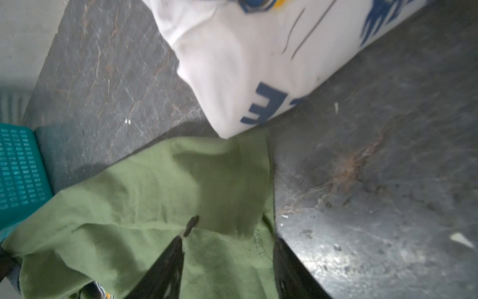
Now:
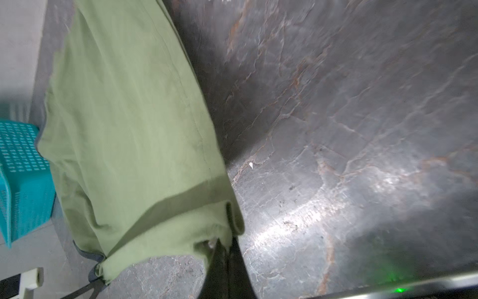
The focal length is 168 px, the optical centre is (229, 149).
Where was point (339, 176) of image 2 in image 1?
out of view
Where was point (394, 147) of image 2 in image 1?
out of view
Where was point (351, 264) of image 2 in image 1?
out of view
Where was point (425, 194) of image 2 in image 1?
out of view
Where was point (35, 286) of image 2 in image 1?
out of view
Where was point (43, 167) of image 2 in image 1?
[37, 200]
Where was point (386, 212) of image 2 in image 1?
out of view
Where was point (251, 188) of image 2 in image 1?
out of view
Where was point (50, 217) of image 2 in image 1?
hidden
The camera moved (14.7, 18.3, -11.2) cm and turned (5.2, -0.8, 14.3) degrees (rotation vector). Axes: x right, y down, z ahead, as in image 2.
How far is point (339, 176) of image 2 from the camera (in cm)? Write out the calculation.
Same point in image 1: out of view, so can't triangulate
Depth ~ 15.8 cm
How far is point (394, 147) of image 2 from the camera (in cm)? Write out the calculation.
Same point in image 1: out of view, so can't triangulate
Depth ~ 13.6 cm
